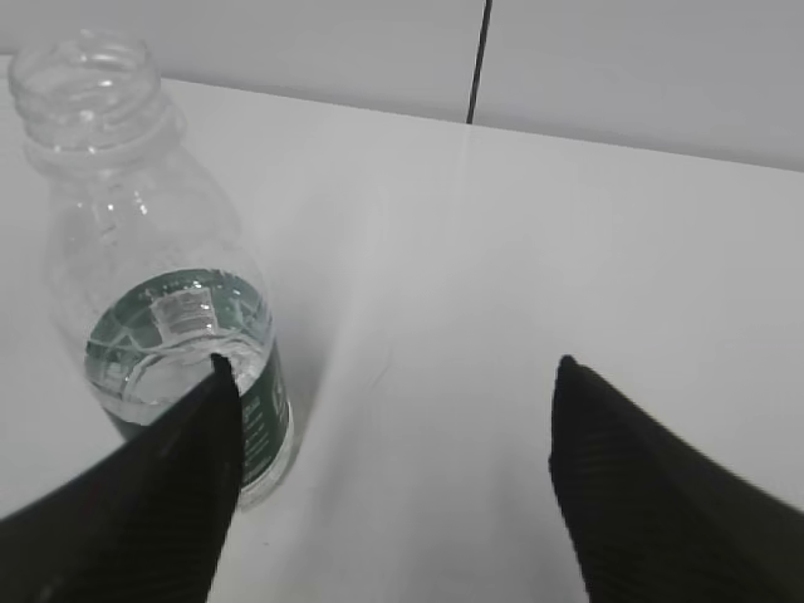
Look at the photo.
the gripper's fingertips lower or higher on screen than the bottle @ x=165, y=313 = lower
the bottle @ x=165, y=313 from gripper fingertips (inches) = 3.7
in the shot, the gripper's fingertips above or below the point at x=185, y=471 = above
